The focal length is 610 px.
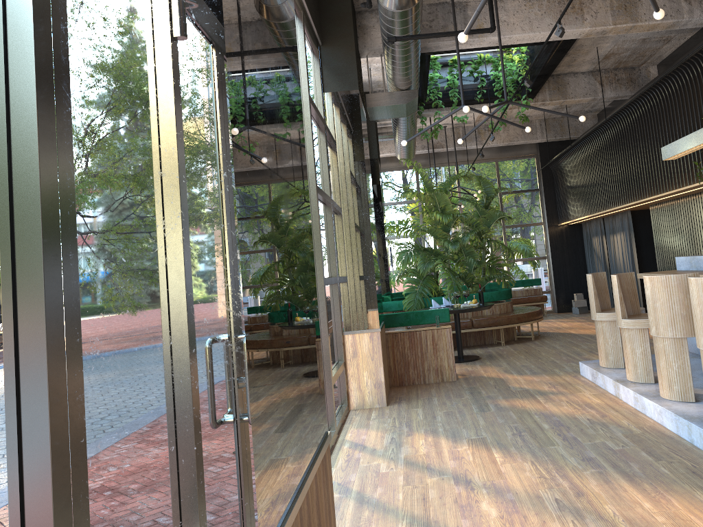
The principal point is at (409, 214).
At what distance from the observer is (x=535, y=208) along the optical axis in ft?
47.8

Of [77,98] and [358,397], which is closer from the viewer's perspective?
[77,98]

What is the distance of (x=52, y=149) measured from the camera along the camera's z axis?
1.31 metres

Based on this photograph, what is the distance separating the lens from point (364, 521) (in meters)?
3.34

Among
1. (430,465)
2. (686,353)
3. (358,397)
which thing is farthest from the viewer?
(358,397)

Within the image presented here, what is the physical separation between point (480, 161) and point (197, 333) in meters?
13.6

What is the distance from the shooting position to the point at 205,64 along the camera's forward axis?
1342 millimetres

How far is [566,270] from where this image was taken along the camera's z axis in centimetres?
1423

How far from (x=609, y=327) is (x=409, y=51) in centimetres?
347

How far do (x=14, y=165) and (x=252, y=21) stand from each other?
2.25 feet

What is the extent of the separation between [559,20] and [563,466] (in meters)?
3.46

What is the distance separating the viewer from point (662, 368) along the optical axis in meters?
4.79

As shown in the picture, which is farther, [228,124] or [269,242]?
[269,242]

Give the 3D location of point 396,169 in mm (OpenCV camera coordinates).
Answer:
(-318, -1078, 14613)

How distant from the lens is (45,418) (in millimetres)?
1211

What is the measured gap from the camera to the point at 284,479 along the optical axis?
59.9 inches

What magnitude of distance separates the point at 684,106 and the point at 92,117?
7.66 meters

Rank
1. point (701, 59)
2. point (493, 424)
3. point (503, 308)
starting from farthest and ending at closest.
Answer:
point (503, 308)
point (701, 59)
point (493, 424)

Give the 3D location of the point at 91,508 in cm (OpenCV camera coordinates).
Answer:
(-66, 61, 126)

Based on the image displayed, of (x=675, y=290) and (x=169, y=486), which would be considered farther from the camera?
(x=675, y=290)

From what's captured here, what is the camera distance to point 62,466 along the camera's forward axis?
1240mm

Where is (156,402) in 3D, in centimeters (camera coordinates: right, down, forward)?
(-53, 39, 128)

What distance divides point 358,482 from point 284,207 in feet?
9.12
